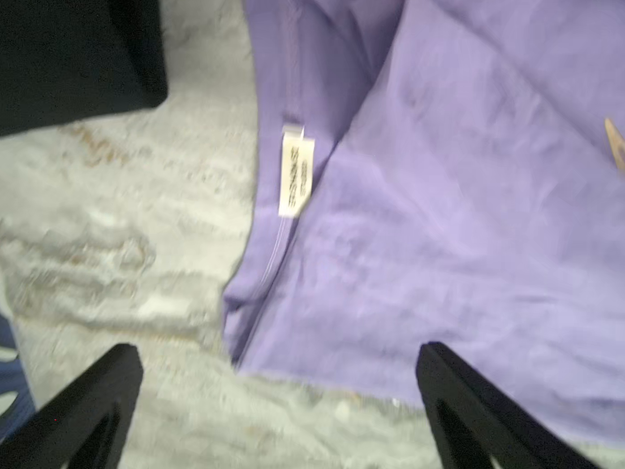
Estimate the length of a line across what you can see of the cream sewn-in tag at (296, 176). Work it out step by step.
True size ≈ 4.3 cm
Endpoints: (294, 217), (299, 135)
Size in the image = √((299 - 294)² + (217 - 135)²) = 82 px
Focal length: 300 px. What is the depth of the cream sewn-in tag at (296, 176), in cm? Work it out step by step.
Depth = focal length × true size / size in the image = 300 × 4.3 / 82 = 15.7 cm
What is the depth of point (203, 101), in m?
0.159
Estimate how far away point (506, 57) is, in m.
0.140
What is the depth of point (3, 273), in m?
0.200
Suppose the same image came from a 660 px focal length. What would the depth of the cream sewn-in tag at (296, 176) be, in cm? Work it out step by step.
Depth = focal length × true size / size in the image = 660 × 4.3 / 82 = 34.6 cm
